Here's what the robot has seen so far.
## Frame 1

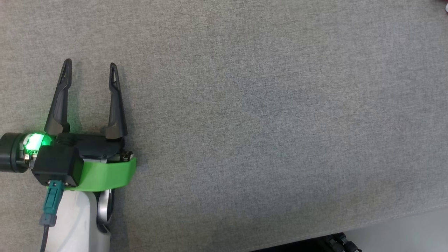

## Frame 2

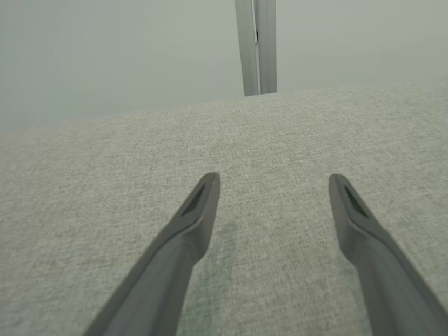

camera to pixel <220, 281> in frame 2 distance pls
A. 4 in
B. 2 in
A.
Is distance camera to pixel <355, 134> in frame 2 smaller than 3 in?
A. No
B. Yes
A.
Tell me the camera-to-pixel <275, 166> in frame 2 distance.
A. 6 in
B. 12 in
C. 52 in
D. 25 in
A.
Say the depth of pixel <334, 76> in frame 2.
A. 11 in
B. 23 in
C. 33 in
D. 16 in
B.
